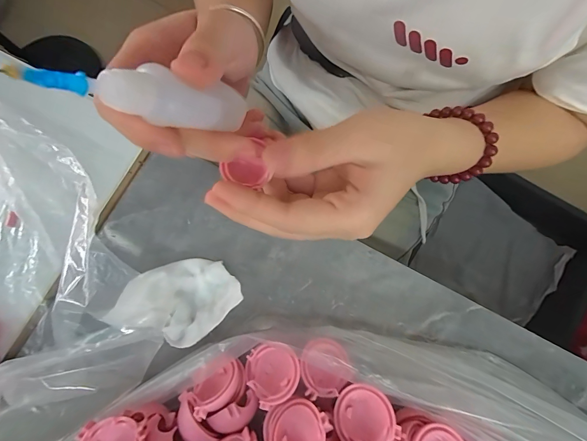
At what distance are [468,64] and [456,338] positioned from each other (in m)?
0.194

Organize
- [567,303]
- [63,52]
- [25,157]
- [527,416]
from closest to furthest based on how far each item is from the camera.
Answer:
[527,416]
[25,157]
[567,303]
[63,52]

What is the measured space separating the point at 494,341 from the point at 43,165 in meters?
0.322

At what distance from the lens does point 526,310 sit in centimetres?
75.9

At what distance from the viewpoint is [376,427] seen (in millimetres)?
145

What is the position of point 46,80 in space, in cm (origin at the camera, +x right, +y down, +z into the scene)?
(-7.7, -4.3, 8.9)

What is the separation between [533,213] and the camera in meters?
0.822

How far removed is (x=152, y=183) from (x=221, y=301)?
0.099 m

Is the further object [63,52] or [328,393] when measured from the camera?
[63,52]

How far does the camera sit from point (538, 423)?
0.146 m

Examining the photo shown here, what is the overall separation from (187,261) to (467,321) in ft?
0.600

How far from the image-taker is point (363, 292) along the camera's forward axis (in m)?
0.186

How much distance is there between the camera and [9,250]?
0.641 feet

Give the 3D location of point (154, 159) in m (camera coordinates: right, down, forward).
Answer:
(-0.101, -0.044, 0.208)

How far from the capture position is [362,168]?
0.153 m

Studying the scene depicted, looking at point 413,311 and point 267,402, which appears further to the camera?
point 413,311

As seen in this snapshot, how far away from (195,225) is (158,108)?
0.098 m

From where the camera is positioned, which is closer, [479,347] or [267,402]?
[267,402]

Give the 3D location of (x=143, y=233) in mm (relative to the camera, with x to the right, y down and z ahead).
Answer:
(-104, 9, 199)

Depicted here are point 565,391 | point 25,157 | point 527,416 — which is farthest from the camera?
point 25,157

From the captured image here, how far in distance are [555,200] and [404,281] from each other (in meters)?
0.887

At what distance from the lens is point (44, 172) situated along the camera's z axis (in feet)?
0.667

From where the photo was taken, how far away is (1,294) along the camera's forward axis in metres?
0.192
